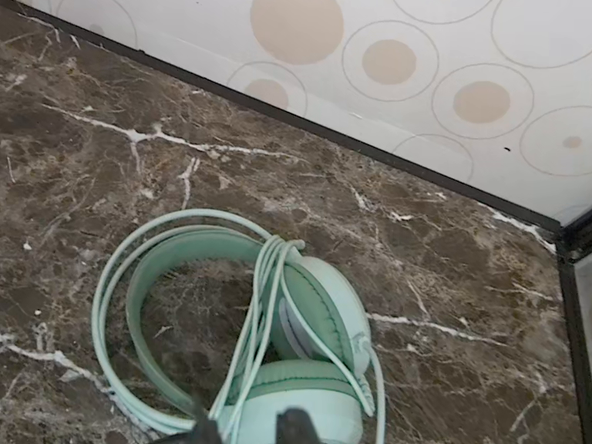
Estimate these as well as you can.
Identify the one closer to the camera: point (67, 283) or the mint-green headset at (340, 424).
Looks like the mint-green headset at (340, 424).

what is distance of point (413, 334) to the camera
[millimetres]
I'd estimate 529 mm.

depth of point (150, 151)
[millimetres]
Approximately 523 mm.

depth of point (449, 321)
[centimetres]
55.0 cm or so.

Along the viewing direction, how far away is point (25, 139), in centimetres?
That's 48.1 cm.

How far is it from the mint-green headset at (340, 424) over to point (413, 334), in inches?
Best guess: 7.0 in.

